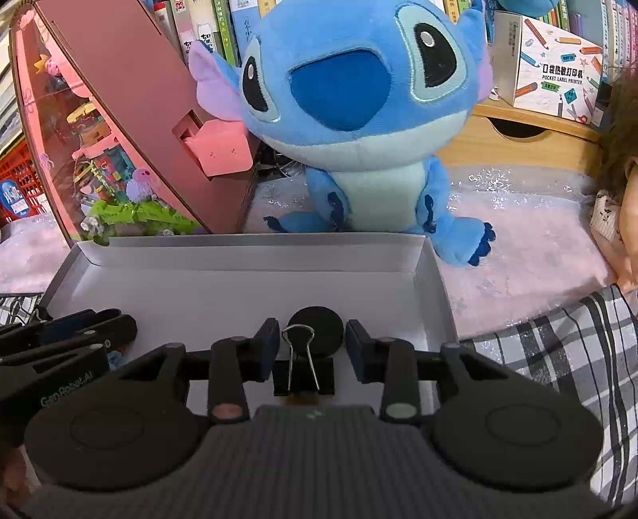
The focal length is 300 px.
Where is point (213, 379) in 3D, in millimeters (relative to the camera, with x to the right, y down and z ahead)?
(-26, 32, 68)

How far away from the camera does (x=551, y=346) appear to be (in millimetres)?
134

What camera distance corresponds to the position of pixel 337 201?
18.1cm

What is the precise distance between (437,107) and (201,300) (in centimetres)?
18.3

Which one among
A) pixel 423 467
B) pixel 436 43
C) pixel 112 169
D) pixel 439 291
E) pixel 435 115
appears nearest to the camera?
pixel 423 467

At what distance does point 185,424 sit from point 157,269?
0.633 ft

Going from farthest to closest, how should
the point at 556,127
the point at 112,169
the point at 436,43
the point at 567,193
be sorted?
1. the point at 567,193
2. the point at 556,127
3. the point at 112,169
4. the point at 436,43

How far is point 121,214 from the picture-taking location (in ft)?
0.653

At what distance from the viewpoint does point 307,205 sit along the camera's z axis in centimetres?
24.8

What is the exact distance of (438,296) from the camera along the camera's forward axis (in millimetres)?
152

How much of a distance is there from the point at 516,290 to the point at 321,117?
0.172m

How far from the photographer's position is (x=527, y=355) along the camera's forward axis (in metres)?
0.139

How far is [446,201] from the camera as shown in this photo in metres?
0.179

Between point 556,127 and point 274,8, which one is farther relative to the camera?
point 556,127

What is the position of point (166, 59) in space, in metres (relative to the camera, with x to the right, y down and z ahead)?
(-0.114, -0.150, 0.170)

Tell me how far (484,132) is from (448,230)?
0.121m

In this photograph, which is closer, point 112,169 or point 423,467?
point 423,467

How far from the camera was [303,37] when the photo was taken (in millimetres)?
110

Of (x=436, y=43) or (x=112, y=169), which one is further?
(x=112, y=169)

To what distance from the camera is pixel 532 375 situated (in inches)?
5.10

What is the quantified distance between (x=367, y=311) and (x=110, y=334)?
161mm

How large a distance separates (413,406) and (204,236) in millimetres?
172

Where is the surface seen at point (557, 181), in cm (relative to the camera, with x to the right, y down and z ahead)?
(25.0, -7.6, 22.4)
